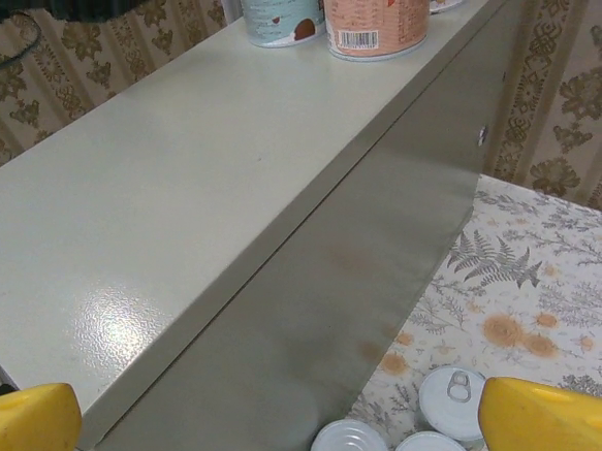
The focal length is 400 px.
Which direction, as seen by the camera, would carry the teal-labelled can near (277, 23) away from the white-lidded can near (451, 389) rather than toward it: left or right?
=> Left.
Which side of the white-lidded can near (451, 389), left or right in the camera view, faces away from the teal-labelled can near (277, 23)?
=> Right.
